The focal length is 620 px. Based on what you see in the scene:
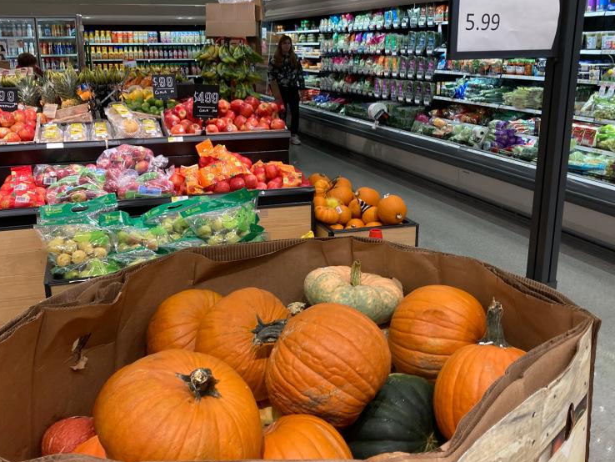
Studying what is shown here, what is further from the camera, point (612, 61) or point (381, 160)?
point (381, 160)

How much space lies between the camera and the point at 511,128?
6216 mm

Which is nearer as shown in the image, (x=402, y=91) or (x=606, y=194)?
(x=606, y=194)

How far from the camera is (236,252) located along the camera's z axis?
4.95 ft

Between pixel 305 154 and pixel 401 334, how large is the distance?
323 inches

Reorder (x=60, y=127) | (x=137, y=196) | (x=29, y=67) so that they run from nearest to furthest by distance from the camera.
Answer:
(x=137, y=196) < (x=60, y=127) < (x=29, y=67)

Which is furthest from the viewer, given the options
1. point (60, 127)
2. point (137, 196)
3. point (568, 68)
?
point (60, 127)

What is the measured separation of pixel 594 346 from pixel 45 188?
313 cm

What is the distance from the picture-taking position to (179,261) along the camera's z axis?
1.44 meters

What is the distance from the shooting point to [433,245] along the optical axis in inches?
197

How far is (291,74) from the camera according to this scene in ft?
31.6

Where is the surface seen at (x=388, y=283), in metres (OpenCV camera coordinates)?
(0.19, 0.12, 1.45)

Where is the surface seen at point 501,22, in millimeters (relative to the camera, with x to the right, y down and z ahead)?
(425, -459, 1371)

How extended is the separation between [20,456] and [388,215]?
10.0 ft

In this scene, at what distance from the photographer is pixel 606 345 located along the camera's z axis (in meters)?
3.30

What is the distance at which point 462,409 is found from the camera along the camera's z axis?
1.08m

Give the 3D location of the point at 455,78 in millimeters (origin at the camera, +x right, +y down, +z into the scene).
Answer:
(1852, -1906, 7808)

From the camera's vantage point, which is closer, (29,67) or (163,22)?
(29,67)

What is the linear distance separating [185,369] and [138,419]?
14cm

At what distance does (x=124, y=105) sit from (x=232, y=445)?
4.10m

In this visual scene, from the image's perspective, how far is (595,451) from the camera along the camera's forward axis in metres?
2.45

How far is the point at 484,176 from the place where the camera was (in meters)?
5.93

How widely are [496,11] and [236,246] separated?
0.79 metres
